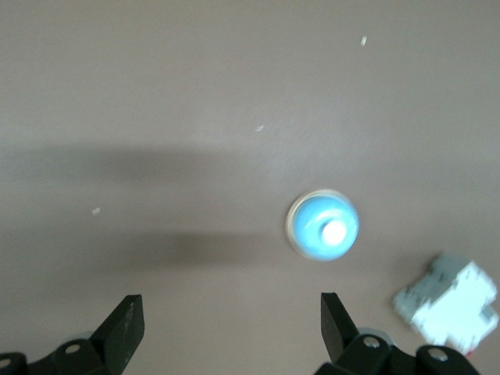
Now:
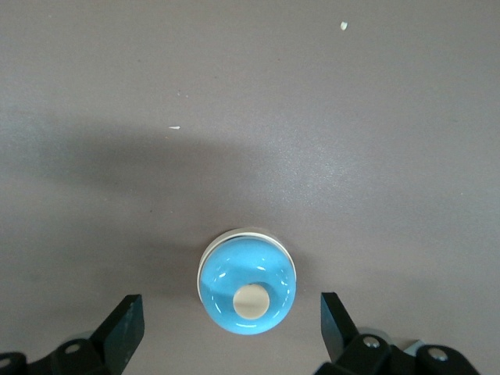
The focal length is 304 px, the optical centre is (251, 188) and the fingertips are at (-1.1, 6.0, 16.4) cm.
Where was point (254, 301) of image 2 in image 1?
[336, 232]
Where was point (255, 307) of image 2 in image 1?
[337, 237]
